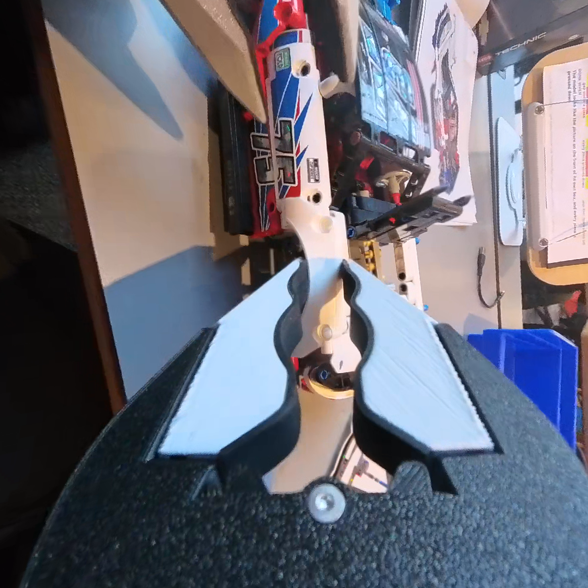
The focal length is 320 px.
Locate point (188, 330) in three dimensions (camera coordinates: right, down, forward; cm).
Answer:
(-5.4, 2.0, 18.0)

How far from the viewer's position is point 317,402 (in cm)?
24.3

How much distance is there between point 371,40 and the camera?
16.1cm

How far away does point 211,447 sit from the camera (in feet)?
0.215

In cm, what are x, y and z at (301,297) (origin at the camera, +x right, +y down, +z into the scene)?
(0.4, 0.1, 12.4)

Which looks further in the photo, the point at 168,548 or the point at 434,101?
the point at 434,101

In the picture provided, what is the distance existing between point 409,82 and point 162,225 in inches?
6.31

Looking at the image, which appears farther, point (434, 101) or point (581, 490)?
point (434, 101)

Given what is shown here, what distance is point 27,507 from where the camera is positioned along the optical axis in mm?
224

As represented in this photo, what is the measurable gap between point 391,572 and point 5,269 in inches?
10.57

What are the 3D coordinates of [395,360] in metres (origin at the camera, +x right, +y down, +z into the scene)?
(0.027, 0.018, 0.082)

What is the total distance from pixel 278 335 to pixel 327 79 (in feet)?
0.451

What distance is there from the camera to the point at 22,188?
690mm

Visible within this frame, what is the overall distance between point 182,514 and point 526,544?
2.03 inches

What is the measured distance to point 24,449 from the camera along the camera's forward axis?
0.217m

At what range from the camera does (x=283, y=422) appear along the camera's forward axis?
70 millimetres

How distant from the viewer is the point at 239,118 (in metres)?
0.178

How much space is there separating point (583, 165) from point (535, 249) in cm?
13.4

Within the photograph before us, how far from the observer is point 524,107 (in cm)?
44.9

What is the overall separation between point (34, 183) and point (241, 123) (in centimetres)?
71.6
